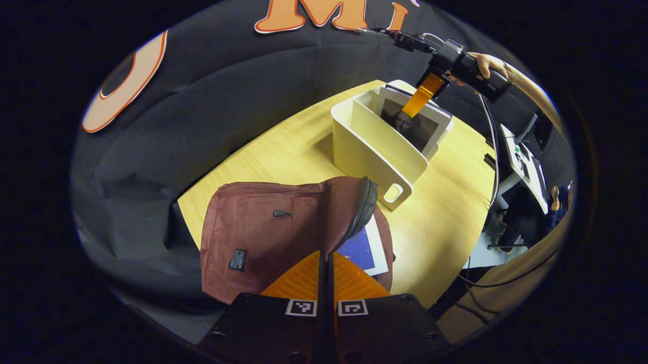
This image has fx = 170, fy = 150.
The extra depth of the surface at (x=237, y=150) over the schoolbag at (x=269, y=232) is 21.1 cm.
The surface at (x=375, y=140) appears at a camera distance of 39.7 cm.
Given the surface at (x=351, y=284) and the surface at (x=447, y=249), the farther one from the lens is the surface at (x=447, y=249).
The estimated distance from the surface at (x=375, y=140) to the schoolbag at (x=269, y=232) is 33.9 cm.
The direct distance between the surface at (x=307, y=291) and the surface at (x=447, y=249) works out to 43.7 cm.
